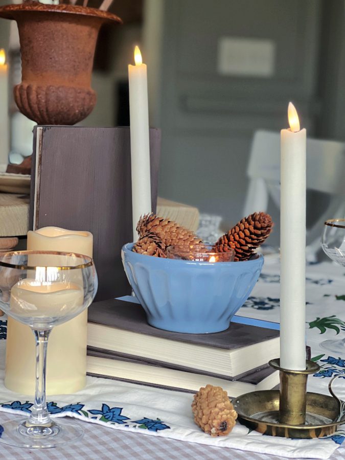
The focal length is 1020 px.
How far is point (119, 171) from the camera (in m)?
1.26
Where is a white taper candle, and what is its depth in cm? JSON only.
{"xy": [292, 247], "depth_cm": 88.7}
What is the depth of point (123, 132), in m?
1.26
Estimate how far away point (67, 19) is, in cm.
124.6
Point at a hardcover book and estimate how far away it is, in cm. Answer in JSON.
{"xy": [174, 375], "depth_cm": 100.2}
